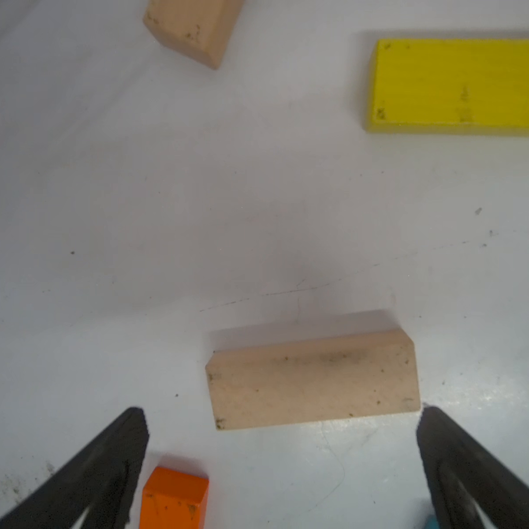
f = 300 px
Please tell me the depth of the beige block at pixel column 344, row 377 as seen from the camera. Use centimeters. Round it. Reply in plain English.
The estimated depth of the beige block at pixel column 344, row 377 from the camera is 12 cm.

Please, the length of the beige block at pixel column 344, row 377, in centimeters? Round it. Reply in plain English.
Lengthwise, the beige block at pixel column 344, row 377 comes in at around 9 cm.

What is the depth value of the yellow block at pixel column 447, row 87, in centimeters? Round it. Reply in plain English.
The picture puts the yellow block at pixel column 447, row 87 at a depth of 11 cm.

